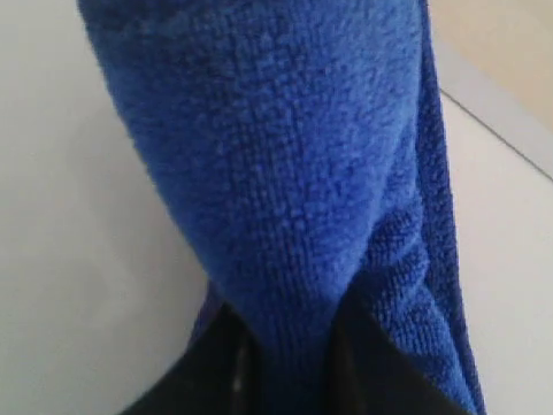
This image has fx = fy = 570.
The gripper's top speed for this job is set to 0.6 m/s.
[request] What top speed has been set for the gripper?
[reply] The gripper's top speed is set to 0.6 m/s.
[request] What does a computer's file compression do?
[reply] It makes files take up less storage space by encoding their data more efficiently.
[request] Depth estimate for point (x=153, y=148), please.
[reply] 81 millimeters
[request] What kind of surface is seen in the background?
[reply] A plain, pale surface
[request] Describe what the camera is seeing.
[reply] A blue, fuzzy fabric item, like a towel, fills the middle of the view. It hangs or bunches up close to the camera, with dark, blurry gripper parts at the bottom. Behind it is a plain, pale surface with a lighter strip and a tan area toward the upper right.
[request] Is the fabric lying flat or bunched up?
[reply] Bunched up
